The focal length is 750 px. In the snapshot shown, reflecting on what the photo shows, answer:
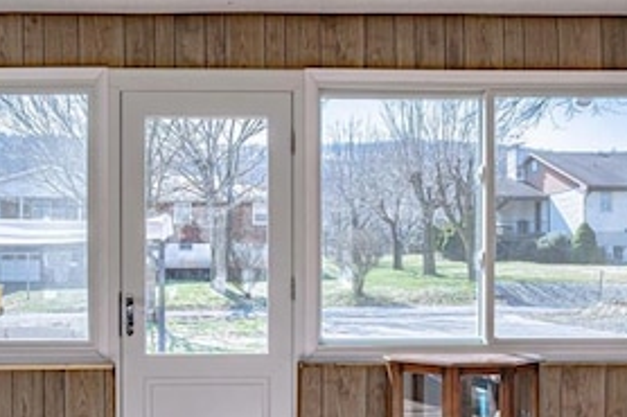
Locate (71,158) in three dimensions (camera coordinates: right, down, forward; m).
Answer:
(-1.24, -0.25, 3.72)

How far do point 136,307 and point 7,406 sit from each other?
2.67 feet

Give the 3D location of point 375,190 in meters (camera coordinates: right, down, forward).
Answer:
(0.30, -0.08, 3.97)

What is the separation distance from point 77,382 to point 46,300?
1.46 feet

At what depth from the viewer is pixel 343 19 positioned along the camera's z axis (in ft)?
13.0

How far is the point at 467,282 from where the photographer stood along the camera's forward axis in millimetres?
4034

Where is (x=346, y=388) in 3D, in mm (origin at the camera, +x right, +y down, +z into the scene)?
(156, 925, 3820)

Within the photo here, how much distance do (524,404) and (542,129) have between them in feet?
4.67

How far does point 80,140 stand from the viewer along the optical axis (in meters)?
3.73

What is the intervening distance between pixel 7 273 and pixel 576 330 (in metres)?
2.95

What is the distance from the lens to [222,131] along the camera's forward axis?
12.6 feet

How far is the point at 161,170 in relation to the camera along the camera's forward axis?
12.4 feet

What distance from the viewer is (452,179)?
4.06 metres

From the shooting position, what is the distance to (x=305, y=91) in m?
3.89

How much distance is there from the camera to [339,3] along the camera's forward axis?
12.4 feet

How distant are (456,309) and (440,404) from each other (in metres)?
0.62

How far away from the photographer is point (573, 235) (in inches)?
163

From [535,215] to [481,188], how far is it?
12.3 inches
